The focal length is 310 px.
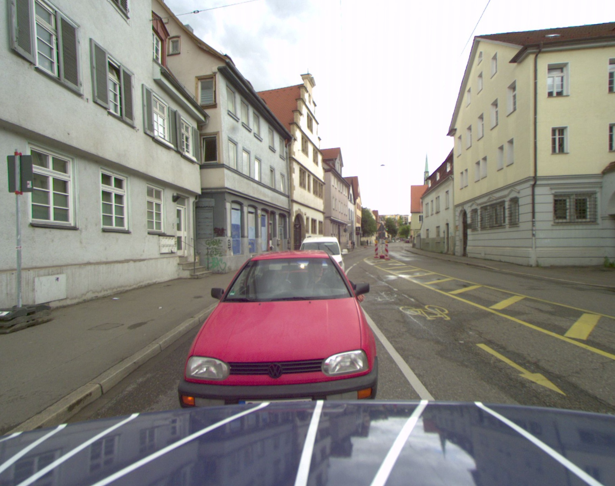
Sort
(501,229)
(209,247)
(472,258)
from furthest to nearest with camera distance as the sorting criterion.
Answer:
1. (472,258)
2. (501,229)
3. (209,247)

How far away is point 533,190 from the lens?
593 inches

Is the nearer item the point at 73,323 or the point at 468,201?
the point at 73,323

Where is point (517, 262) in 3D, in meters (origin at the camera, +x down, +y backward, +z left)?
(1.05, -16.37, -11.52)

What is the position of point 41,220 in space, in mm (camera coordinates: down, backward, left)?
(-455, -6734, 5566)

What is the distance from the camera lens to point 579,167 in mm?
14521

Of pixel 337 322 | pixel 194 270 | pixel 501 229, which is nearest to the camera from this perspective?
pixel 337 322

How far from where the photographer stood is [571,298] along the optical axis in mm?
8173

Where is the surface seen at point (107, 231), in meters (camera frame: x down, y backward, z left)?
(-0.30, -8.70, 5.44)

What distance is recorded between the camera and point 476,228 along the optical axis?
2264 centimetres

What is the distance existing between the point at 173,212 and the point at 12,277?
22.7 ft

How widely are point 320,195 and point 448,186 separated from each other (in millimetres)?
12825

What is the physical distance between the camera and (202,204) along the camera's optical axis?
573 inches

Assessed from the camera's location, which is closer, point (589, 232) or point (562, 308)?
point (562, 308)

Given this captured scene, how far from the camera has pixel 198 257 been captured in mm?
14602

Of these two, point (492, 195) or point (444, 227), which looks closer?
point (492, 195)

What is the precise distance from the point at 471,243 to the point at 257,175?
16.8 meters

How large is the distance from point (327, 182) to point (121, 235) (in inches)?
1192

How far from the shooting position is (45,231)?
6815 mm

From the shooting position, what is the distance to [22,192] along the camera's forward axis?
5357 mm

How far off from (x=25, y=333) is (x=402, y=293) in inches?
342

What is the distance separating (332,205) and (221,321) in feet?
114

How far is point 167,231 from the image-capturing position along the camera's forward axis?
11.6 m
